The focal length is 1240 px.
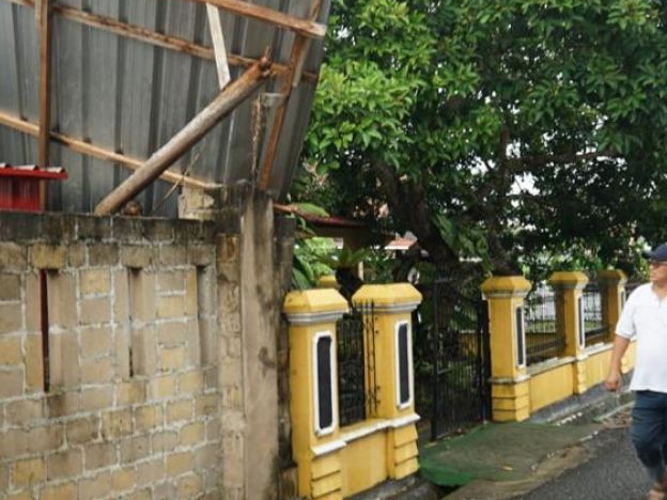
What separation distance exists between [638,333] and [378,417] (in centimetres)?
236

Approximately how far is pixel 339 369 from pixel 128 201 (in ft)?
7.25

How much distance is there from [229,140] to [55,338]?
412 cm

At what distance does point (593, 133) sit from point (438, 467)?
6252 mm

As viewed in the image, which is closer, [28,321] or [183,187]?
[28,321]

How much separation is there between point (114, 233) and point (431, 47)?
25.4 ft

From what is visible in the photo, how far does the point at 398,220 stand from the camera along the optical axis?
53.0ft

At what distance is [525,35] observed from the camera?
48.3ft

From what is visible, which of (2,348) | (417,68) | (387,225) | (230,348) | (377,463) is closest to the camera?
(2,348)

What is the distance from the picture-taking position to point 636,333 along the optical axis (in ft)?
28.9

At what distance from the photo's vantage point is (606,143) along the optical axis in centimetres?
1445

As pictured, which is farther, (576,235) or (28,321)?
(576,235)

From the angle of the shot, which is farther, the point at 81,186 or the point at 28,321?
the point at 81,186

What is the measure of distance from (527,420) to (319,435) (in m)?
5.86

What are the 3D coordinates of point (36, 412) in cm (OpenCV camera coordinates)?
(-150, 83, 624)

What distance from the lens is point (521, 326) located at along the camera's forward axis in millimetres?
14251

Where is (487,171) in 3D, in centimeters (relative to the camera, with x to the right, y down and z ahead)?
(208, -106, 1691)

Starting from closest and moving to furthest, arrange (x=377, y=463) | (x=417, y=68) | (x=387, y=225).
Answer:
(x=377, y=463) < (x=417, y=68) < (x=387, y=225)

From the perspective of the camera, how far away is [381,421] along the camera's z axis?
10034 mm

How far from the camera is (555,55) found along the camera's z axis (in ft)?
47.7

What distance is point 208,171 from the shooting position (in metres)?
10.6

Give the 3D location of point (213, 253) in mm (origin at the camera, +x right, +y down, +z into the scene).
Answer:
(-764, 24, 7877)

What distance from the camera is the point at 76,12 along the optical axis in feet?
32.4
